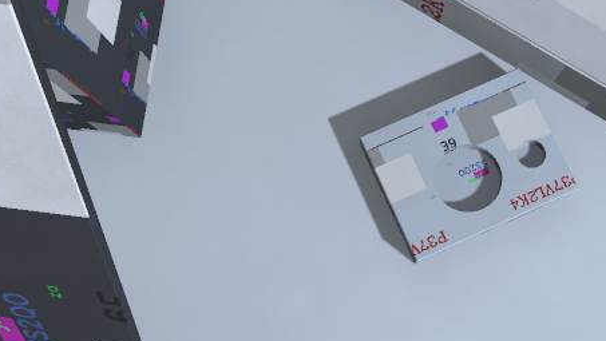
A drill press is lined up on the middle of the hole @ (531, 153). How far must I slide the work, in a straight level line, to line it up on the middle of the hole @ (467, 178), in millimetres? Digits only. 31
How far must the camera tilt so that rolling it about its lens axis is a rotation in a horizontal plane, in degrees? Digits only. 13
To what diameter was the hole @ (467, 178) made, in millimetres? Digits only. 31
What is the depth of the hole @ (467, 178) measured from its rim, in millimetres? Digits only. 6
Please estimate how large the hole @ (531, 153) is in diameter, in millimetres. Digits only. 13
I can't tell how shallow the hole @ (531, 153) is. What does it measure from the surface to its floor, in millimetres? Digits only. 5
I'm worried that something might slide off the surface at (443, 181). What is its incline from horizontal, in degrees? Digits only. 0
